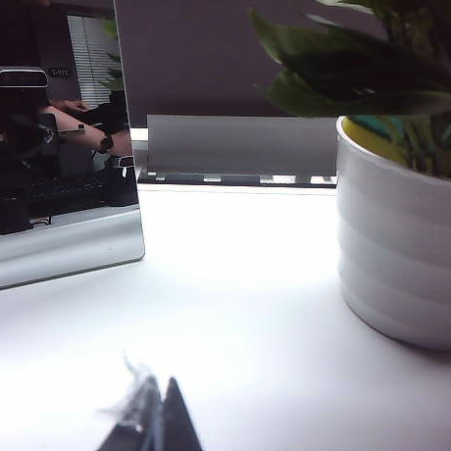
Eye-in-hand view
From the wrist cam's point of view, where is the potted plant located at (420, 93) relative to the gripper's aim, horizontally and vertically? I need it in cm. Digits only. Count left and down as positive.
[-9.8, -3.4]

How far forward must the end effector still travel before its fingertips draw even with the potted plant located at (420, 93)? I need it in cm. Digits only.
12.3

